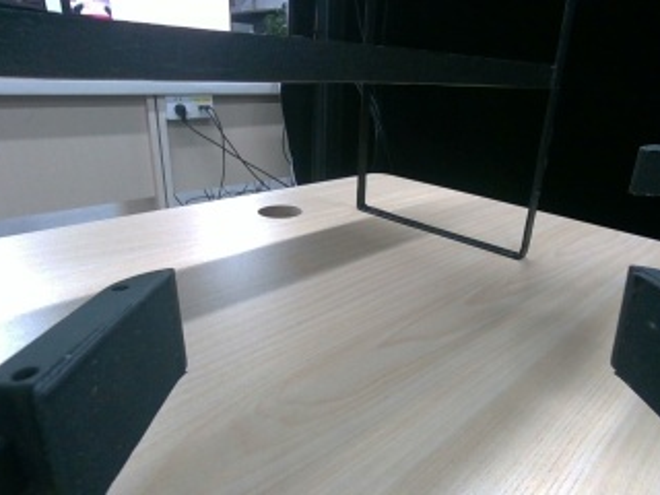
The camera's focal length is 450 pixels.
closest to lens, the point at column 159, row 91 or the point at column 219, row 469 ... point at column 219, row 469
the point at column 539, row 446 range from camera (millimetres) ... 193
camera depth of the point at column 244, row 114 (millimetres) ... 1812
farther of the point at column 434, row 442 and the point at column 434, row 366 ... point at column 434, row 366
sensor-to-point at column 122, row 93 distance (millimetres) ... 1489
